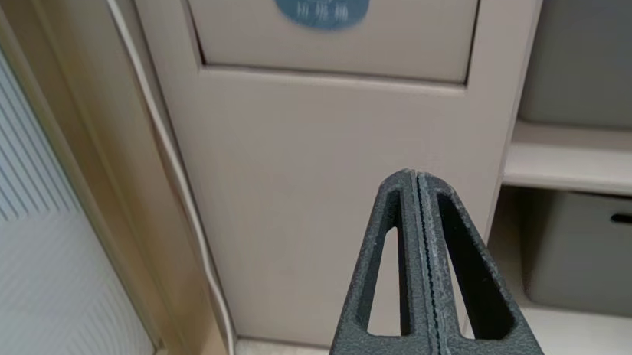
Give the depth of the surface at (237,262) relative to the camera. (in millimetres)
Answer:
801mm
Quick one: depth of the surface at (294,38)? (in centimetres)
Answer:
53.9cm
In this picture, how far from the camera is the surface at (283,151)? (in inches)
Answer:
24.7in
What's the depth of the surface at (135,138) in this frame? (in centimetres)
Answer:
60.9cm
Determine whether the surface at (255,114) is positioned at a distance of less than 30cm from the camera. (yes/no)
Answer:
no
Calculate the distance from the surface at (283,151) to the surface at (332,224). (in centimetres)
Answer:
13.2cm
